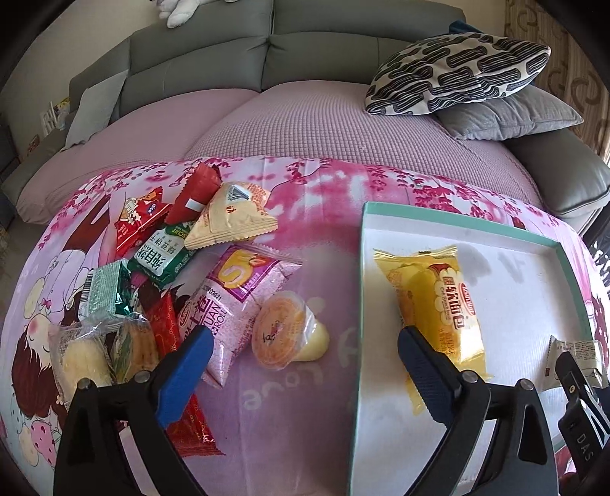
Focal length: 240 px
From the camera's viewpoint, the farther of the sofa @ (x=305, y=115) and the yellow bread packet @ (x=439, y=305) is the sofa.
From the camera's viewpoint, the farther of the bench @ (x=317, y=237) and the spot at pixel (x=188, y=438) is the bench @ (x=317, y=237).
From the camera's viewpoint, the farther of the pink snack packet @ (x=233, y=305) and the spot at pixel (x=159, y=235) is the spot at pixel (x=159, y=235).
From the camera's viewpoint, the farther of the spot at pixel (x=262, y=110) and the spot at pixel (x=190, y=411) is the spot at pixel (x=262, y=110).
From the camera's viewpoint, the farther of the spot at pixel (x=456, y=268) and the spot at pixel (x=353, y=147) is the spot at pixel (x=353, y=147).
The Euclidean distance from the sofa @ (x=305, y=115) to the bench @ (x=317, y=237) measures 0.289 metres.
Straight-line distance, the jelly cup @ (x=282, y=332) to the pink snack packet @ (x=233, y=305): 0.039 metres.
